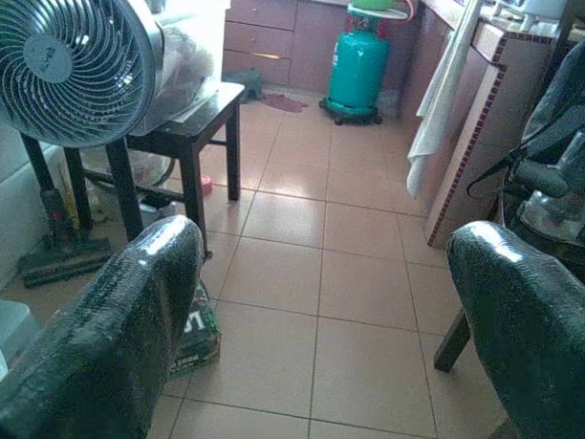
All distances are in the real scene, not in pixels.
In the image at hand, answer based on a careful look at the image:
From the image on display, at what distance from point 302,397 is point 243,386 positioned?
13.2cm

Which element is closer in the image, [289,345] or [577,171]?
[577,171]

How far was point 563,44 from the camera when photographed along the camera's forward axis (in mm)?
874

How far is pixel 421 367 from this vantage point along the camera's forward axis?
93.0 cm

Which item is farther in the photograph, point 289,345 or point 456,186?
point 456,186

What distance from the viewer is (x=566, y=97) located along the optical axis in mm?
792

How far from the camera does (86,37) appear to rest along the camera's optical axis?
500 mm

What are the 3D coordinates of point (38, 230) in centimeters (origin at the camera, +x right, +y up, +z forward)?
(-70.3, -3.2, 107.9)

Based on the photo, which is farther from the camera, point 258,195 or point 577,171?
point 258,195

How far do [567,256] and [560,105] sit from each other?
0.337 meters

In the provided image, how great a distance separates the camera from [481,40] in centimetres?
103.2

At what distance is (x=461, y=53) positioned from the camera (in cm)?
109.7

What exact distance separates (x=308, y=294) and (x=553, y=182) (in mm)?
633

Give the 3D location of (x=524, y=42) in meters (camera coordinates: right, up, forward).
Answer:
(0.549, 0.419, 0.906)

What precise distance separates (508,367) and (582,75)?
3.085ft

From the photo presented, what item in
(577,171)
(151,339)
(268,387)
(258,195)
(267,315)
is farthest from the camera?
(258,195)

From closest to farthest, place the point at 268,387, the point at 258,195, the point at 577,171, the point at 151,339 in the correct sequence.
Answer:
the point at 151,339, the point at 577,171, the point at 268,387, the point at 258,195

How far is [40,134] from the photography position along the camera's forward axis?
1.816ft

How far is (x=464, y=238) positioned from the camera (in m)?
0.093

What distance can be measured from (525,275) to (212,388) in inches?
34.91

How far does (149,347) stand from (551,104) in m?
0.982

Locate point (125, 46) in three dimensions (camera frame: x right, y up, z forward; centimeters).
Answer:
(-21.7, 22.5, 50.3)

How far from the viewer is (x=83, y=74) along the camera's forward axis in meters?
0.515
